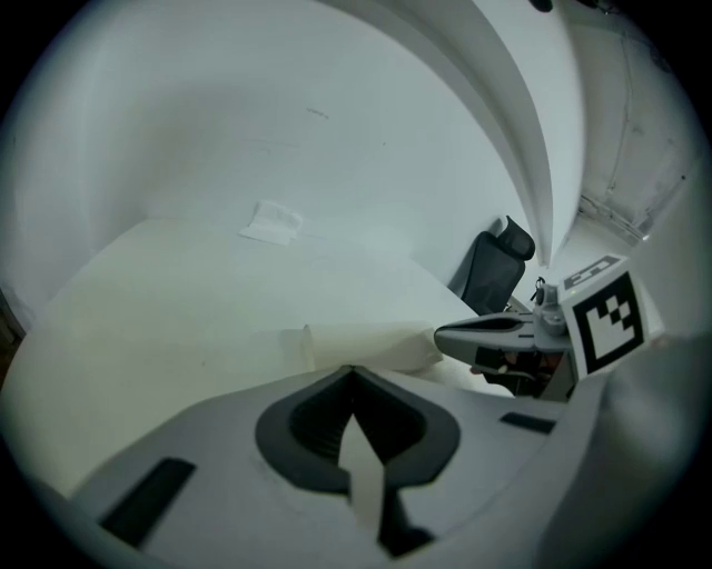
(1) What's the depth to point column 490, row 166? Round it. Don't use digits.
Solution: forty-nine centimetres
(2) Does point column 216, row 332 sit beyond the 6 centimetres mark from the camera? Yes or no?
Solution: yes
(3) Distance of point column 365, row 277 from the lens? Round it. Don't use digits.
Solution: thirty-four centimetres
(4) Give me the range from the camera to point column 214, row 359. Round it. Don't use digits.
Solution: eleven centimetres
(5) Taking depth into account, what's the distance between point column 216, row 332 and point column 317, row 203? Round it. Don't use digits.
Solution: thirty-five centimetres
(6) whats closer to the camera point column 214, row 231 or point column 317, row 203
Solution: point column 214, row 231
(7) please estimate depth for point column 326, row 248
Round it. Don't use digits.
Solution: thirty-nine centimetres
